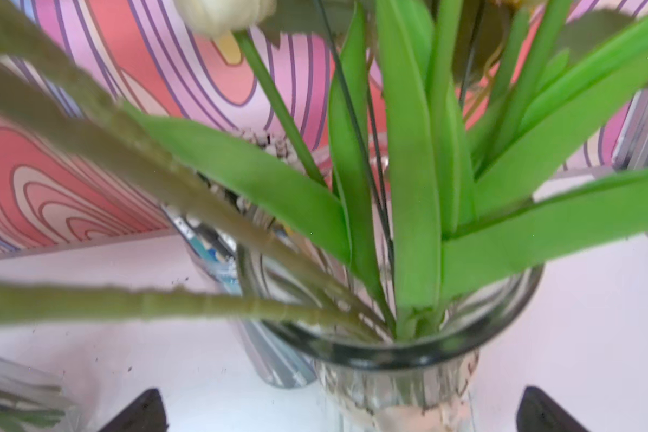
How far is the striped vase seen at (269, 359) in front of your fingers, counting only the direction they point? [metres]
Roughly 0.137 metres.

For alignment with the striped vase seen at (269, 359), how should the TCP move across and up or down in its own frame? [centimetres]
Aligning the claw with the striped vase seen at (269, 359) in the gripper's frame takes 6.0 centimetres to the left and 13.9 centimetres down.

